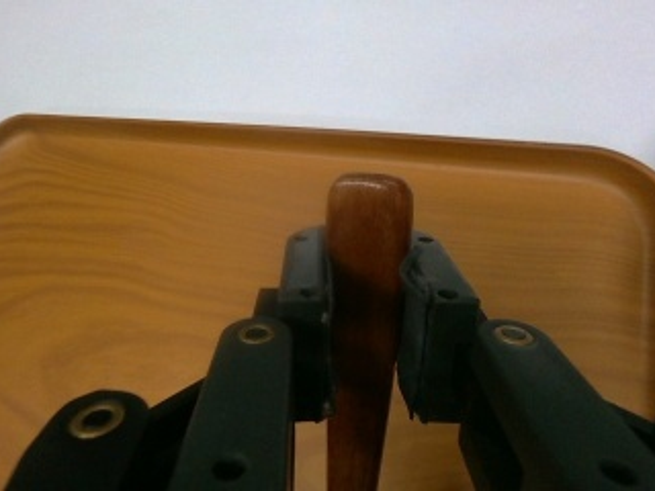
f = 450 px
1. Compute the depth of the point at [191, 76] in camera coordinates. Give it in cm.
Depth: 27.3 centimetres.
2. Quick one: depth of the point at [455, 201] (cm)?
19.0 centimetres.
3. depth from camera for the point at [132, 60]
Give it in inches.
11.7 inches, roughly.
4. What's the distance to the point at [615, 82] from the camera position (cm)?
Around 19.8 centimetres.
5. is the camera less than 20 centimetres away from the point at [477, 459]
Yes.
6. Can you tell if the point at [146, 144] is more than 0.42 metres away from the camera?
No.
